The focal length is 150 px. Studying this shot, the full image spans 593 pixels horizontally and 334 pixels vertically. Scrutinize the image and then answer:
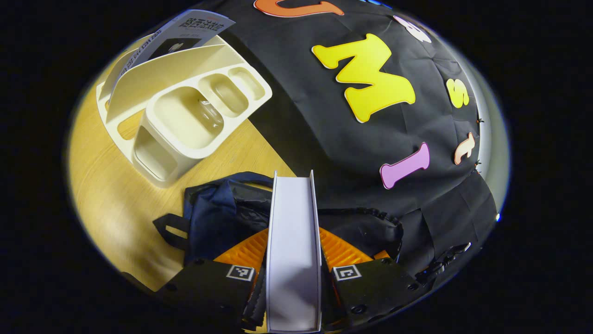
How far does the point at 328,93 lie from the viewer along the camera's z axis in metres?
0.41

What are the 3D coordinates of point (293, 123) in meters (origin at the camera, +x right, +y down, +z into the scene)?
(-0.005, -0.178, 0.482)

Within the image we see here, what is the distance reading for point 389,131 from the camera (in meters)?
0.47

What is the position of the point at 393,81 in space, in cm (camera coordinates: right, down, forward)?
(35.2, -35.6, 34.3)

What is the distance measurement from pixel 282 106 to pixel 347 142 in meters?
0.28

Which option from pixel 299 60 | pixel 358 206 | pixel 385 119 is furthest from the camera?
pixel 358 206

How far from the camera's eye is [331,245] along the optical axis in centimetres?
10.1

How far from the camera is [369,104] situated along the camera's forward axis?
42.3 centimetres

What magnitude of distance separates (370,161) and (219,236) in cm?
56.5

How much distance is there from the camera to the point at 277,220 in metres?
0.12

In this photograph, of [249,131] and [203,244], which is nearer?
[203,244]

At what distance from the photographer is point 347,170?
22.77 inches

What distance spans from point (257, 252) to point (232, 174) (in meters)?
0.28

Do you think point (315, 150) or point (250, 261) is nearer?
point (250, 261)

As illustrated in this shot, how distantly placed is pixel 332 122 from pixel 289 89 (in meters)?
0.20

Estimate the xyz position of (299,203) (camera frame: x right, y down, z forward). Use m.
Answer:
(0.004, 0.037, 0.135)

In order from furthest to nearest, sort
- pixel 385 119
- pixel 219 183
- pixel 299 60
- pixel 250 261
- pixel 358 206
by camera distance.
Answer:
1. pixel 358 206
2. pixel 385 119
3. pixel 299 60
4. pixel 219 183
5. pixel 250 261

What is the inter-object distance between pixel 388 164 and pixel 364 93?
1.097 feet

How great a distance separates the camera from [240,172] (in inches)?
13.83

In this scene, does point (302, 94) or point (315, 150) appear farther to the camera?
point (315, 150)

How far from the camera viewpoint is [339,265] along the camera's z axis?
0.244ft

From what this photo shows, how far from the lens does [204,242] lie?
6.89 inches

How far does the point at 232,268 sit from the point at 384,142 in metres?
0.61
